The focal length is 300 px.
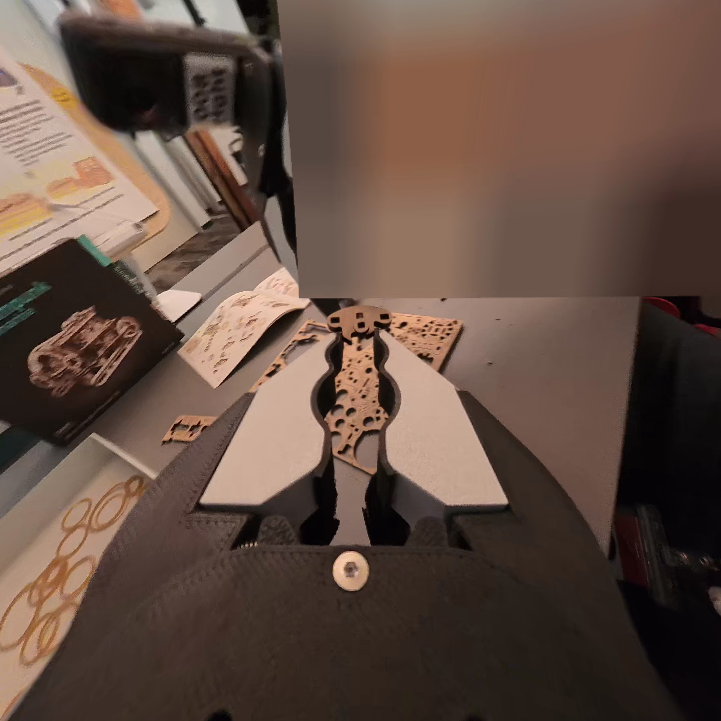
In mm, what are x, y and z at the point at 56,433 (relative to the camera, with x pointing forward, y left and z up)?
(364, 366, -88)

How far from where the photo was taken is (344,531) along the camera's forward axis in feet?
0.659

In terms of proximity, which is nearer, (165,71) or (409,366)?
(409,366)

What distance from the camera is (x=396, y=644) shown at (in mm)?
43

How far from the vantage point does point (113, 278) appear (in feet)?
1.245

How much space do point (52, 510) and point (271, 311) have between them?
0.298 m

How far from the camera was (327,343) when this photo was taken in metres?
0.121

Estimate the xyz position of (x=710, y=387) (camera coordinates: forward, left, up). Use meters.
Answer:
(0.287, -0.331, -0.025)

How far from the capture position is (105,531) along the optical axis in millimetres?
265

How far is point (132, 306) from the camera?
40.2 centimetres

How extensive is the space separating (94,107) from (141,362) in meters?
0.347

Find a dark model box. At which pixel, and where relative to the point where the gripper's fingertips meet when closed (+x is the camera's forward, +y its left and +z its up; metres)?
(78,343), offset (0.210, 0.338, 0.006)

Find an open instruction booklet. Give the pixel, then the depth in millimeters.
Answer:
(242, 331), 398 millimeters

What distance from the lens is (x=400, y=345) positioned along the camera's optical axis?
11.9 centimetres

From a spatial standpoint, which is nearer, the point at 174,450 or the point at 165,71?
the point at 165,71

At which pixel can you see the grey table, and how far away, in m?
(546, 370), 0.231 m

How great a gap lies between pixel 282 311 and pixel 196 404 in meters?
0.151

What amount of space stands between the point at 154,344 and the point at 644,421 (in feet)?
1.957

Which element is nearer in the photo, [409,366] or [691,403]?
[409,366]

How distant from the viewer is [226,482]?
0.225 feet
